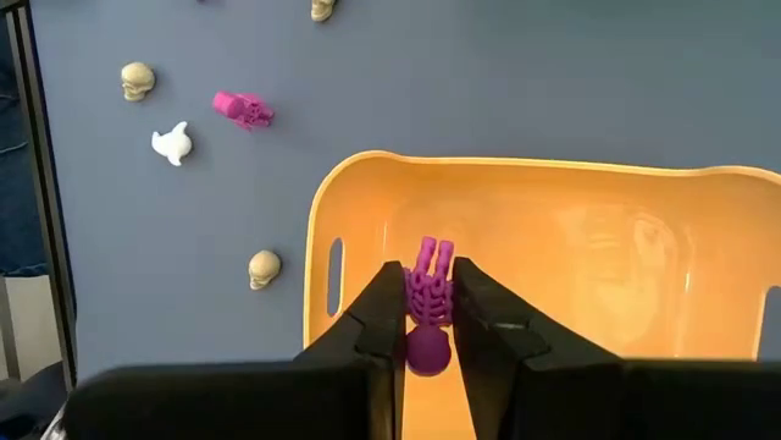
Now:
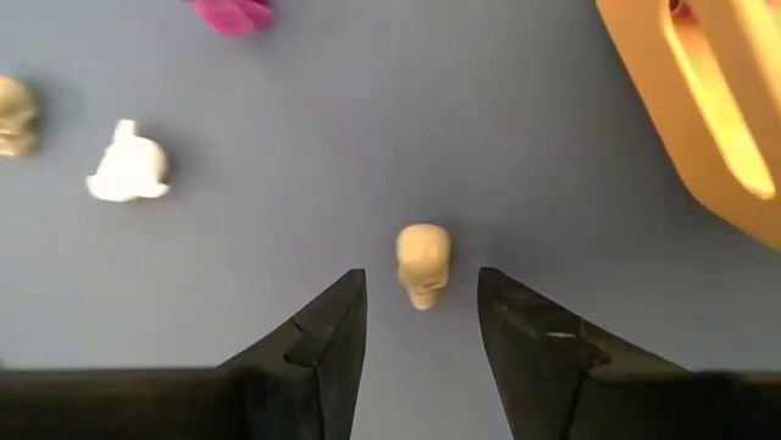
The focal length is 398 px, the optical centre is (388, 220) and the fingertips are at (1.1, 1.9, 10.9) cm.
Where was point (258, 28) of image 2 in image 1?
[260, 126]
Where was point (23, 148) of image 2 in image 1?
[135, 99]
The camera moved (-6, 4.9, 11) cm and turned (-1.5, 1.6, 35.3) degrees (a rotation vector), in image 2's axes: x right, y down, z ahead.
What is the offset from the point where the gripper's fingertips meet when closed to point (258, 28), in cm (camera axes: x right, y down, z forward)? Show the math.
Match in image 1: (260, 126)
Lens distortion: small
Corrected for the turn = (260, 126) rotated by (1.5, -1.6, -35.3) degrees = (213, 211)
Shift in y = 211 - 28 = 183 px
Pixels from centre = 211 - 220 = -9 px
Depth = (focal length * move down - pixels from centre * move ahead) / shift = (398 * 4.9 - (-9) * 11) / 183 = (1950.2 - (-99)) / 183 = 2049.2 / 183 = 11.2 cm
Right of the camera = (x - centre x) * depth / focal length = (258 - 388) * 11.2 / 398 = -3.7 cm
Down from the camera = (y - centre y) * depth / focal length = (28 - 220) * 11.2 / 398 = -5.4 cm
Offset = (right, down, depth) - fingertips = (-3.7, -5.4, 11.2) - (1.1, 1.9, 10.9) = (-4.8, -7.3, 0.3) cm
Between the fingers? no
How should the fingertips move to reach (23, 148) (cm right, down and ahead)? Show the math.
Match in image 1: (135, 99)
Lens distortion: small
Corrected for the turn = (135, 99) rotated by (1.5, -1.6, -35.3) degrees = (92, 262)
Shift in y = 262 - 148 = 114 px
Pixels from centre = 262 - 220 = 42 px
Depth = (focal length * move down - pixels from centre * move ahead) / shift = (398 * 4.9 - 42 * 11) / 114 = (1950.2 - 462) / 114 = 1488.2 / 114 = 13.1 cm
Right of the camera = (x - centre x) * depth / focal length = (23 - 388) * 13.1 / 398 = -12.0 cm
Down from the camera = (y - centre y) * depth / focal length = (148 - 220) * 13.1 / 398 = -2.4 cm
Offset = (right, down, depth) - fingertips = (-12.0, -2.4, 13.1) - (1.1, 1.9, 10.9) = (-13.1, -4.3, 2.2) cm
Between the fingers? no
